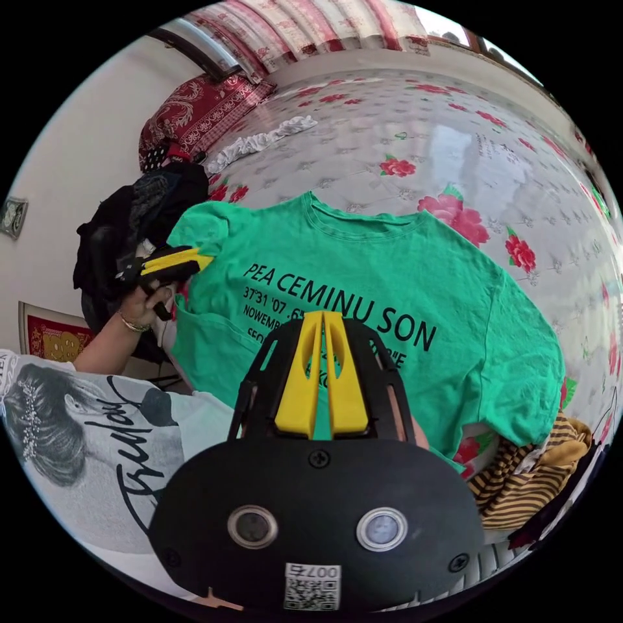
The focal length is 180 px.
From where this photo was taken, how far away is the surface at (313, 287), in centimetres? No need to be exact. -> 31
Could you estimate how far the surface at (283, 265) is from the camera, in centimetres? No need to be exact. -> 34
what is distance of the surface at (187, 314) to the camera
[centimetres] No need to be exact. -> 41
